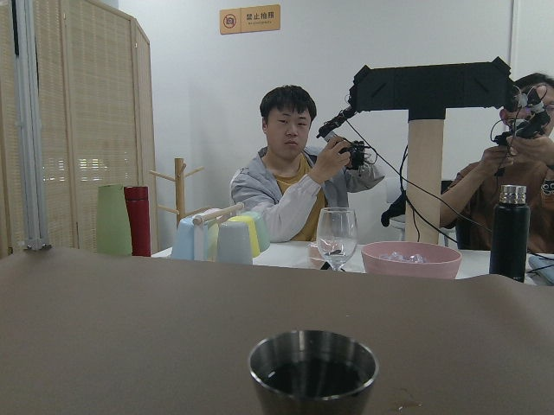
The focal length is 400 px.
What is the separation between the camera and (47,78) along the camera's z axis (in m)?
1.42

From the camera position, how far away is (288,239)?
4.552 ft

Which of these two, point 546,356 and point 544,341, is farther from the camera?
point 544,341

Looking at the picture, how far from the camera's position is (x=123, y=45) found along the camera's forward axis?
5.966 ft

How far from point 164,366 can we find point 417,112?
1.02 metres

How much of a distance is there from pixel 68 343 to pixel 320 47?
2.40 meters

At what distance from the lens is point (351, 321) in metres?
0.46

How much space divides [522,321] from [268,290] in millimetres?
312

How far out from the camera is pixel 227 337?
42.2cm

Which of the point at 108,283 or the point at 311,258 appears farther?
the point at 311,258

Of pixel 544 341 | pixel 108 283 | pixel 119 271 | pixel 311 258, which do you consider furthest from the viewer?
pixel 311 258

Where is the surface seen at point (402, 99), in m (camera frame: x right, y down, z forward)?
(0.361, -0.317, 1.158)

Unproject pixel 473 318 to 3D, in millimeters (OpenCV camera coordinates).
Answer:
(229, 127, 468)

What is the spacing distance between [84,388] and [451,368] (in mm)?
314

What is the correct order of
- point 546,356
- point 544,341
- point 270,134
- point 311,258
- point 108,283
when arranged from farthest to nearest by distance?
1. point 270,134
2. point 311,258
3. point 108,283
4. point 544,341
5. point 546,356

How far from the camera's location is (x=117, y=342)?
1.342ft

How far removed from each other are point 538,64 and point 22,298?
2.63 m

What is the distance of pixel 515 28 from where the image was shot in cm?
222.7

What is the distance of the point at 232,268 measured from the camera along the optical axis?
676mm

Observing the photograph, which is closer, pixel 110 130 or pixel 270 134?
pixel 270 134

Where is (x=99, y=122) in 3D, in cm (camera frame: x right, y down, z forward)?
(-75.1, -37.1, 170.4)

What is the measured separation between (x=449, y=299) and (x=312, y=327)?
206 millimetres

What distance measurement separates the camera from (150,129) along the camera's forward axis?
84.54 inches
